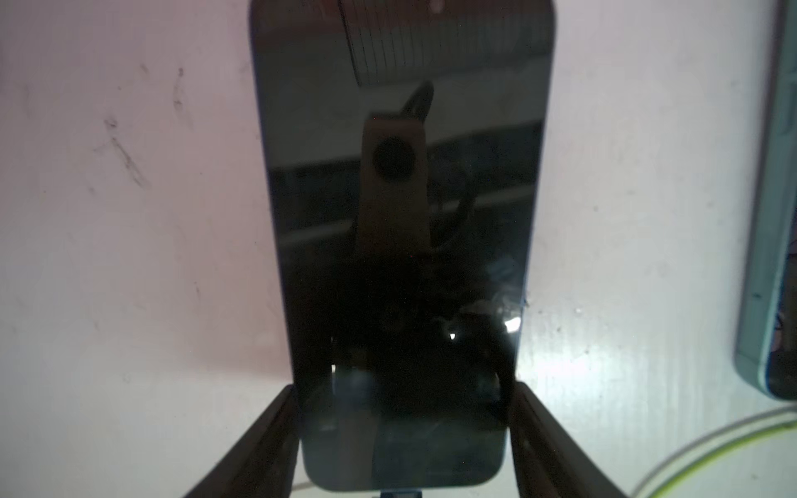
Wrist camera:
**side-to-side offset of the phone seen at (416, 412) from fingertips**
0.5 centimetres right

